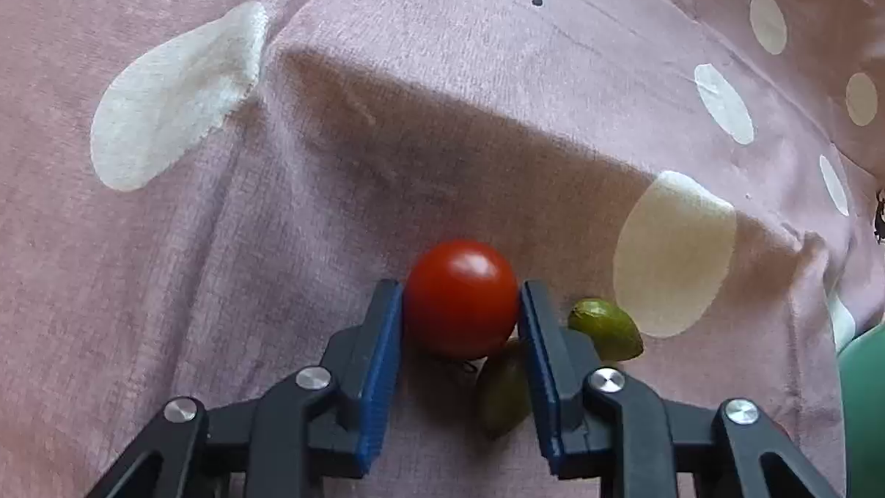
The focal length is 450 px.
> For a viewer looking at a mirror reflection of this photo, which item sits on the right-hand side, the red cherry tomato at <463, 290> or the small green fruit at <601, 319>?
the red cherry tomato
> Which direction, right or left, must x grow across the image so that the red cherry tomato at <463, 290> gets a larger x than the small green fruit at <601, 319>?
left
